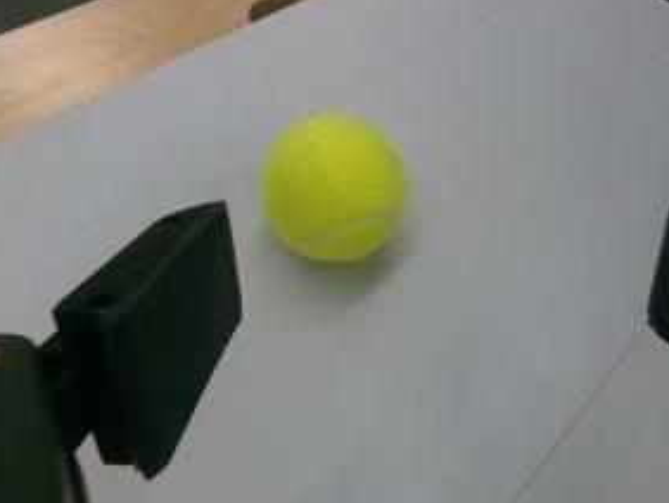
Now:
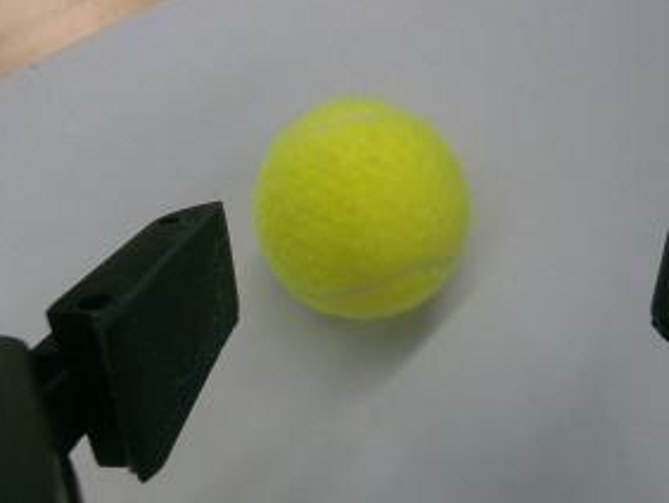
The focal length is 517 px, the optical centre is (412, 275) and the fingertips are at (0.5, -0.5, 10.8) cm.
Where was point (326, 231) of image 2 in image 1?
[309, 190]
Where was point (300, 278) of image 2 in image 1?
[291, 225]
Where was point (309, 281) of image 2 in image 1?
[297, 225]
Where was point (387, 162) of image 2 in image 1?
[348, 147]
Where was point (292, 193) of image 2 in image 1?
[287, 167]
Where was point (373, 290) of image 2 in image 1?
[339, 231]
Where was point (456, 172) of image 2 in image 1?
[395, 158]
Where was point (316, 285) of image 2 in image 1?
[301, 229]
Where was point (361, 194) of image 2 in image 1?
[331, 166]
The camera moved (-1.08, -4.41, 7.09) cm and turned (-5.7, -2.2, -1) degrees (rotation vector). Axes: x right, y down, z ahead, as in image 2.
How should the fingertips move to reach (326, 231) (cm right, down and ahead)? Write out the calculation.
Same point in image 1: (309, 190)
Lens distortion: small
Corrected for the turn = (309, 190) rotated by (5.7, 2.2, 1) degrees = (329, 135)
Parallax in y = 135 − 231 = -96 px
Pixels from centre = 135 − 275 = -140 px
Depth = (focal length × move down − pixels from centre × move ahead) ÷ parallax = (517 × (-4.41) − (-140) × 7.09) ÷ (-96) = (-2279.97 − (-992.6)) ÷ (-96) = -1287.37 ÷ (-96) = 13.4 cm
Right of the camera = (x − centre x) × depth ÷ focal length = (326 − 412) × 13.4 ÷ 517 = -2.2 cm
Down from the camera = (y − centre y) × depth ÷ focal length = (231 − 275) × 13.4 ÷ 517 = -1.1 cm
From the fingertips = (right, down, depth) − fingertips = (-2.2, -1.1, 13.4) − (0.5, -0.5, 10.8) = (-2.7, -0.6, 2.6) cm
Between the fingers? no
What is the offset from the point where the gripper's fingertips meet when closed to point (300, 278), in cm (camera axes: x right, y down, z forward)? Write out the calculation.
Same point in image 1: (291, 225)
Lens distortion: small
Corrected for the turn = (291, 225) rotated by (5.7, 2.2, 1) degrees = (311, 171)
Parallax in y = 171 − 278 = -107 px
Pixels from centre = 171 − 275 = -104 px
Depth = (focal length × move down − pixels from centre × move ahead) ÷ parallax = (517 × (-4.41) − (-104) × 7.09) ÷ (-107) = (-2279.97 − (-737.36)) ÷ (-107) = -1542.61 ÷ (-107) = 14.4 cm
Right of the camera = (x − centre x) × depth ÷ focal length = (300 − 412) × 14.4 ÷ 517 = -3.1 cm
Down from the camera = (y − centre y) × depth ÷ focal length = (278 − 275) × 14.4 ÷ 517 = 0.1 cm
From the fingertips = (right, down, depth) − fingertips = (-3.1, 0.1, 14.4) − (0.5, -0.5, 10.8) = (-3.6, 0.6, 3.6) cm
Between the fingers? no
